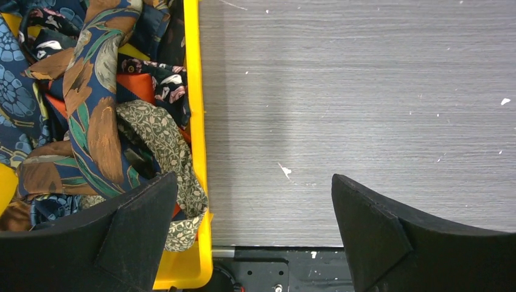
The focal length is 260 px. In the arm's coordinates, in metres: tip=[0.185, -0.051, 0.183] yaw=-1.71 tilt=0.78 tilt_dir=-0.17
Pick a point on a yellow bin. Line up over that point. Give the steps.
Yellow bin: pixel (185, 270)
Going straight down, the gripper lands at: (251, 149)
Error right in the picture ≈ -0.079 m
Error up in the picture ≈ -0.141 m
Picture right, in the arm's axes = (cos(yaw), sin(yaw)) = (cos(-1.71), sin(-1.71)) = (-0.139, -0.990)
Picture up, in the arm's axes = (-sin(yaw), cos(yaw)) = (0.990, -0.139)
Move = error right · picture right + error up · picture up = -0.079 · (-0.139, -0.990) + (-0.141) · (0.990, -0.139) = (-0.129, 0.098) m
Goal = tip + move = (0.185, -0.051) + (-0.129, 0.098) = (0.056, 0.047) m
Distance to move = √((-0.129)² + 0.098²) = 0.162 m
Lined up already (within 0.02 m)? 0.162 ≥ 0.02, so no
